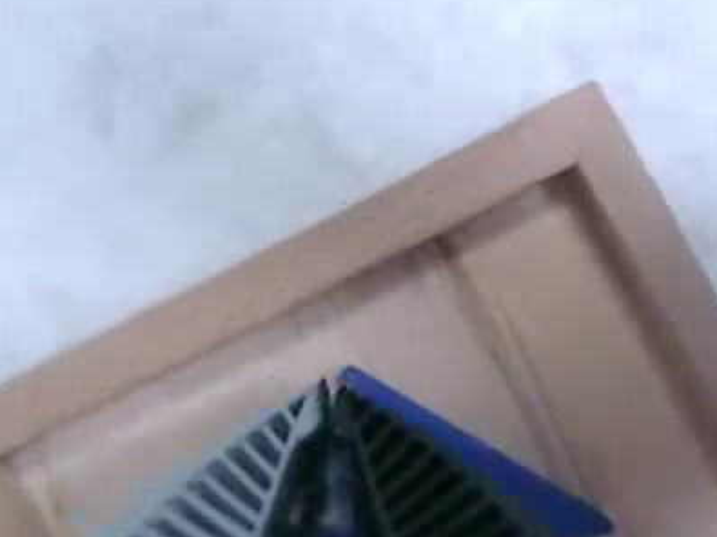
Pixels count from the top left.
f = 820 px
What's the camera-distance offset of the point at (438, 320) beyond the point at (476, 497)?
about 3.7 centimetres
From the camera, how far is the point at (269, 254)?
about 13.7 centimetres
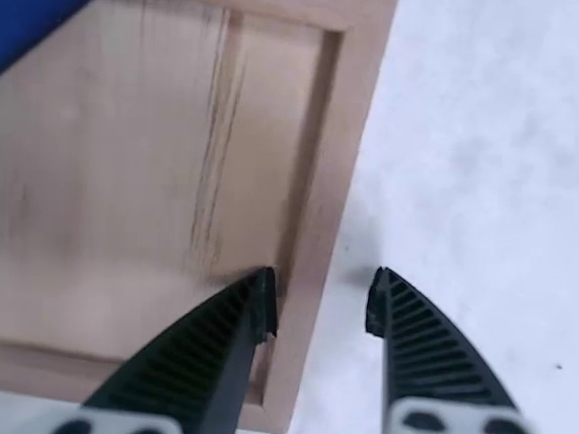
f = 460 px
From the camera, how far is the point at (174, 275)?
about 12.9 centimetres
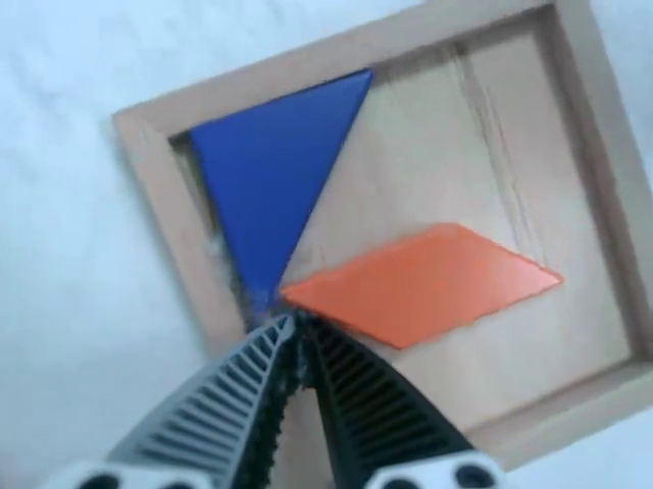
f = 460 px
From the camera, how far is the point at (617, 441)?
about 14.3 centimetres
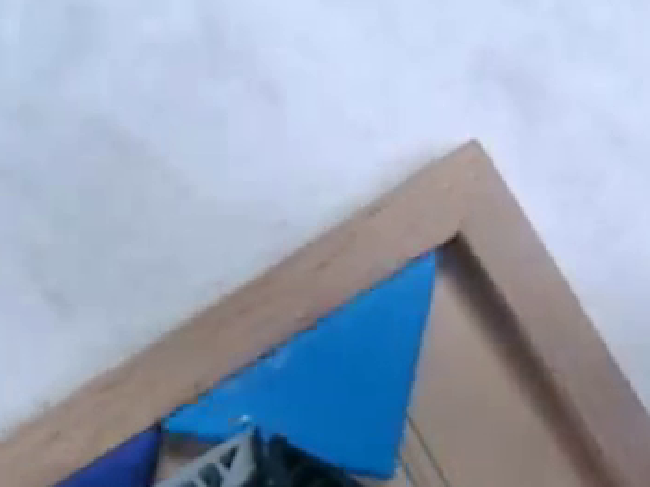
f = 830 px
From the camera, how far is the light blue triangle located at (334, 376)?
about 12.6 centimetres
